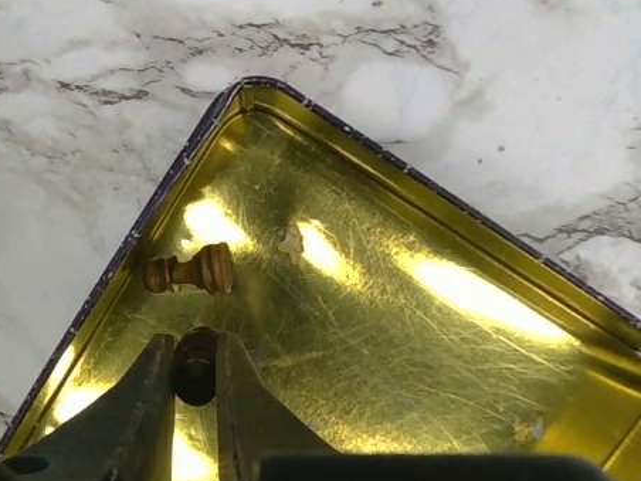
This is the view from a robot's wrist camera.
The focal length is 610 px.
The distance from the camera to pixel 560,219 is 0.22 m.
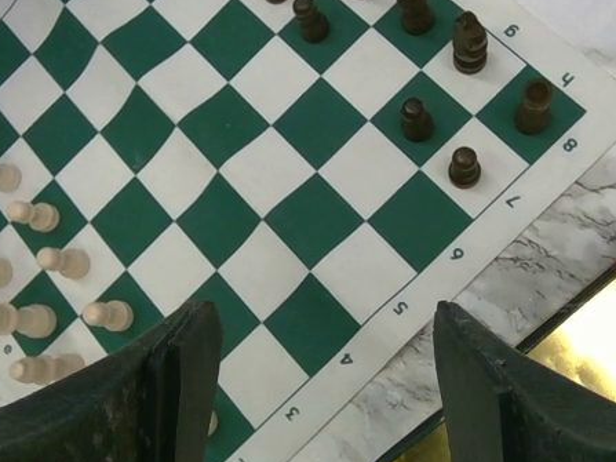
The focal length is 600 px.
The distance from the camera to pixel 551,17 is 0.29 m.
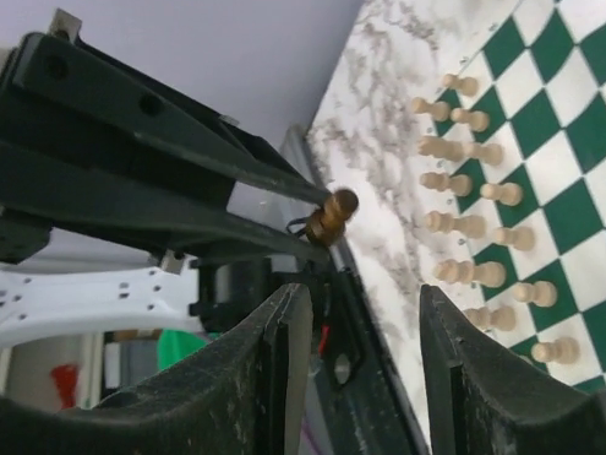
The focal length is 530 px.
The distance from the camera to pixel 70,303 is 0.53 m.
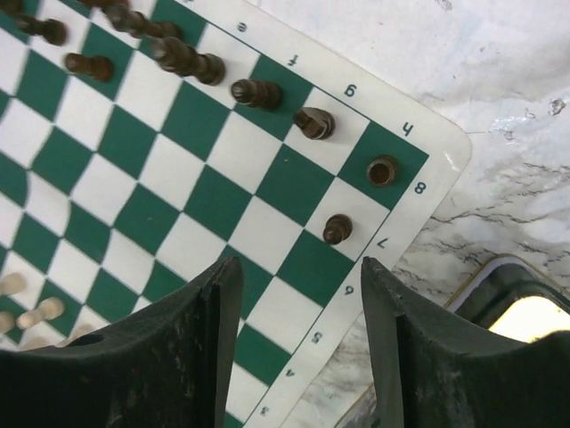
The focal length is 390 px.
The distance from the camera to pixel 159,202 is 0.26 m.
